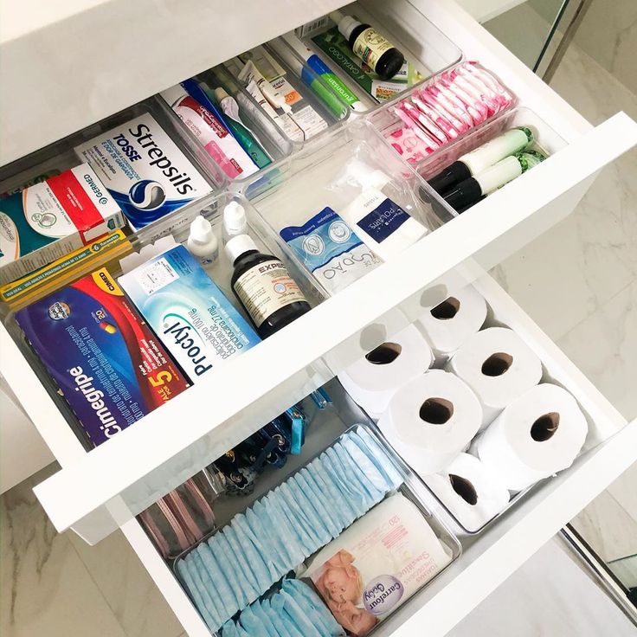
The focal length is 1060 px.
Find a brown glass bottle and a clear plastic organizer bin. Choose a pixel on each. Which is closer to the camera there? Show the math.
Brown glass bottle: at (264, 286), depth ~ 88.8 cm
Clear plastic organizer bin: at (337, 188), depth ~ 99.8 cm
Comparison: 88.8 < 99.8
Closer to the camera: brown glass bottle
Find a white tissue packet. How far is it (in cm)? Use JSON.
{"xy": [376, 564], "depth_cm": 107.7}
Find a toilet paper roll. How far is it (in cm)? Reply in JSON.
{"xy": [534, 437], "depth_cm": 108.0}
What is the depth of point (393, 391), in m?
1.067
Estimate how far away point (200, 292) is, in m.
0.882
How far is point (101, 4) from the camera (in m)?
0.766
